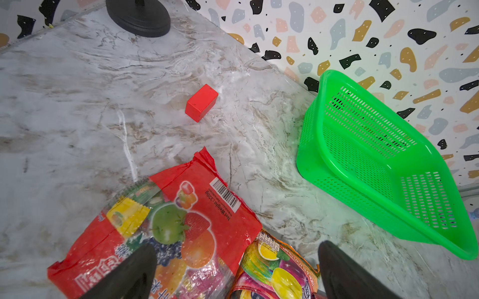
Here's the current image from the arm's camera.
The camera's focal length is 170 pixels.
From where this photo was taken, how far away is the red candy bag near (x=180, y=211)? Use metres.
0.18 m.
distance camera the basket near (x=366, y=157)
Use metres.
0.44 m.
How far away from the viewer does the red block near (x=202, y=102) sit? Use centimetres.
28 cm.
